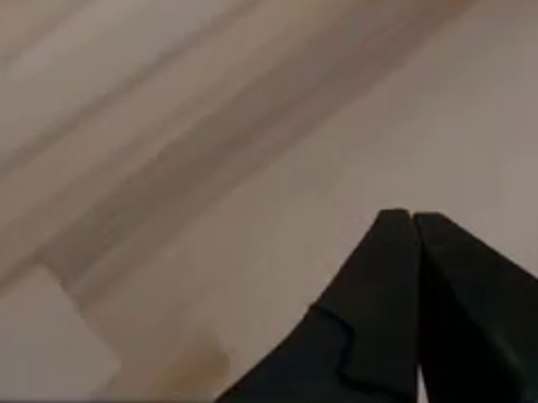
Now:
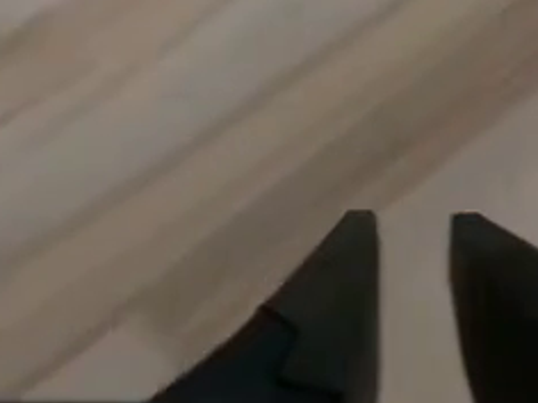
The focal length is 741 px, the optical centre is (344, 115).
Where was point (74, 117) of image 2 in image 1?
out of view
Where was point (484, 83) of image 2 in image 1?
[355, 55]
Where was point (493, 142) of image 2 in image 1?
[363, 108]
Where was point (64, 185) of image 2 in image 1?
out of view
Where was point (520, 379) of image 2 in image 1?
on the gripper
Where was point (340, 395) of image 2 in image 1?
on the gripper
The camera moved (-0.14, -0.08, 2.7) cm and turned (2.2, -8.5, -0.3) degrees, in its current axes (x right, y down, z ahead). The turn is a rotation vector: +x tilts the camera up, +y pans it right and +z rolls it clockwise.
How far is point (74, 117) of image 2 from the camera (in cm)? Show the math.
Same point in image 1: out of view, so can't triangulate
Estimated depth ≈ 22.8 cm
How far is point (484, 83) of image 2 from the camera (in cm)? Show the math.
Same point in image 1: (355, 55)
Lens distortion: small
Without the rotation = (355, 55) rotated by (-2.2, 8.5, 0.3) degrees = (466, 83)
Disparity in x = 466 - 484 = -18 px
Pixels from centre = 466 - 344 = 122 px
Depth = (focal length * move right - pixels from centre * move ahead) / disparity = (741 * (-0.14) - 122 * 2.7) / (-18) = (-103.74 - 329.4) / (-18) = -433.14 / (-18) = 24.1 cm
